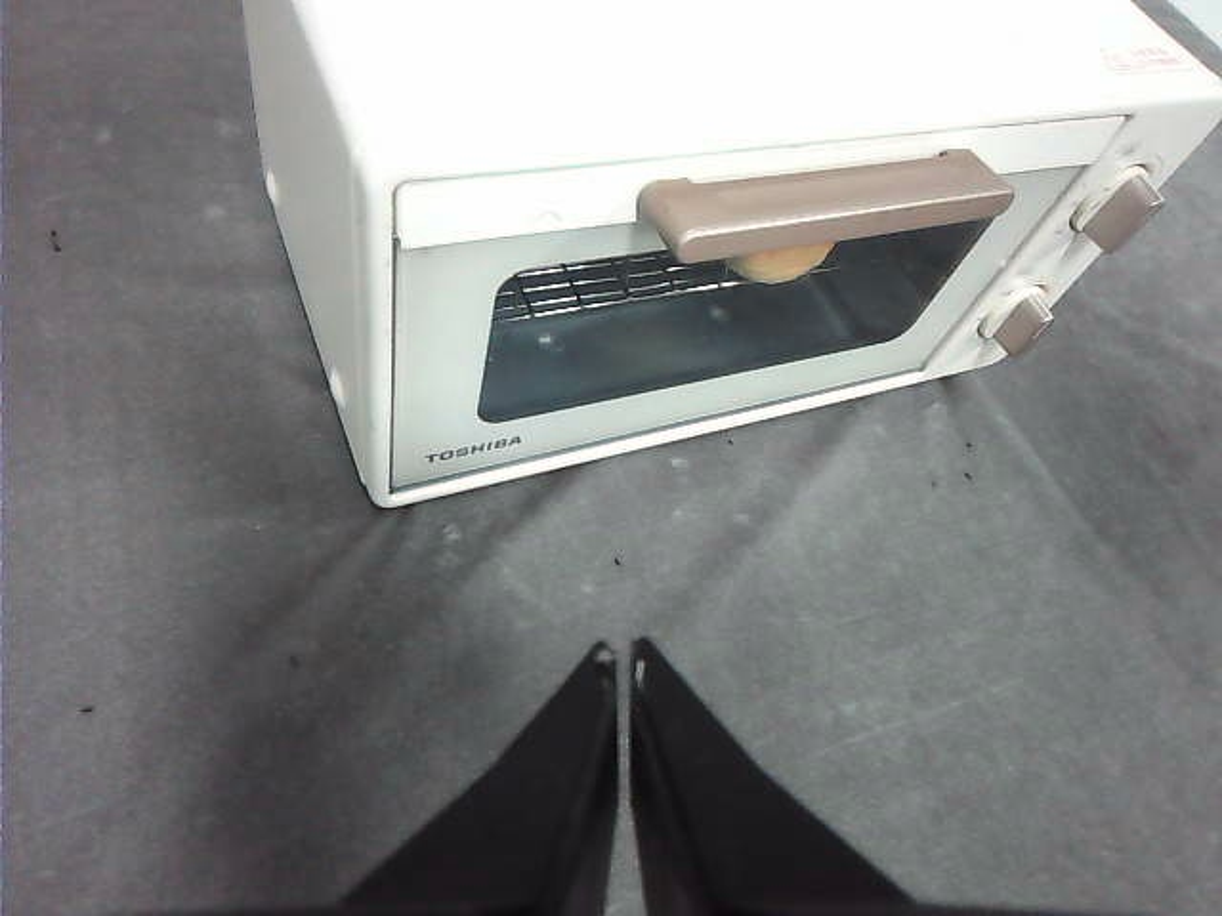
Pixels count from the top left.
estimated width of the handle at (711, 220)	2.4 cm
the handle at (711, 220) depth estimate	25.9 cm
